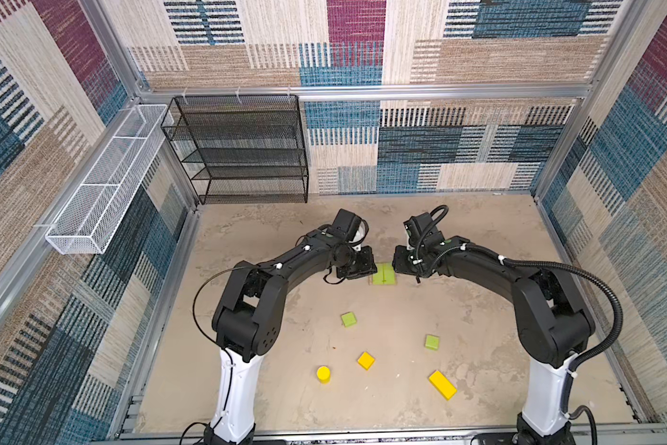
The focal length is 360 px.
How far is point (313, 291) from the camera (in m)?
1.004
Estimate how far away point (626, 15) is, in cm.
82.0
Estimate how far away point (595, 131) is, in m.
0.979
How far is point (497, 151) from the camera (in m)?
1.151
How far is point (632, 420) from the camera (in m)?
0.808
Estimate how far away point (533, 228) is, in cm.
114.1
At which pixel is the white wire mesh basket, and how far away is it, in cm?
(96, 203), 75.3 cm
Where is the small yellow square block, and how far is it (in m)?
(366, 360), 0.874 m
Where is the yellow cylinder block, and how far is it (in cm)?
(324, 375), 83.9 cm
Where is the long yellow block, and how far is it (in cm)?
(437, 379), 84.6 cm
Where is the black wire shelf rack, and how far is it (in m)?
(233, 150), 1.126 m
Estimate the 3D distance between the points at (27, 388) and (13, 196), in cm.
33.4
